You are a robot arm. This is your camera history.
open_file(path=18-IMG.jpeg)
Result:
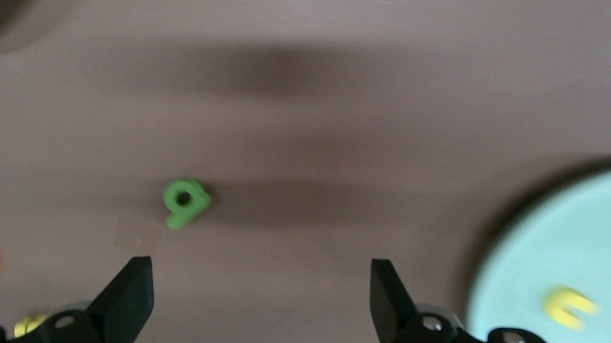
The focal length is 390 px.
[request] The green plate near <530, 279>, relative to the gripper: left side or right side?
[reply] Right.
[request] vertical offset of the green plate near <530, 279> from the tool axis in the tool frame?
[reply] Down by 4.7 cm.
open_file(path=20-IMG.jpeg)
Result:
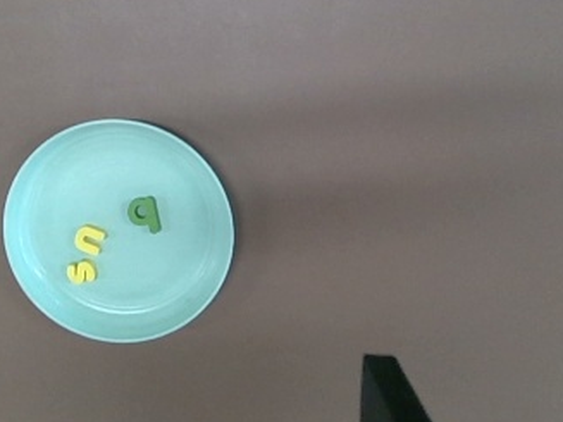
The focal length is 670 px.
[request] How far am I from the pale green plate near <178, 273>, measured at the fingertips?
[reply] 43.0 cm.
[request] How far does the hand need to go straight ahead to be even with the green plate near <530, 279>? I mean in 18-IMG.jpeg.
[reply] 7.9 cm.
